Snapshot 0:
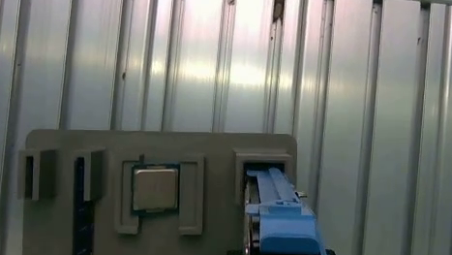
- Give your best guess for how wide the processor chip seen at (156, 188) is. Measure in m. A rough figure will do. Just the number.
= 0.03
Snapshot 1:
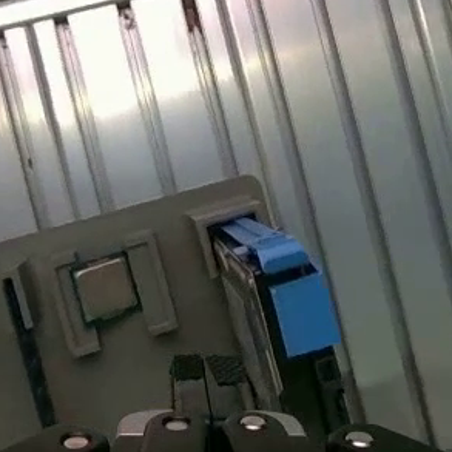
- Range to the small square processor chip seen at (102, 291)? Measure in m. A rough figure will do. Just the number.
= 0.36
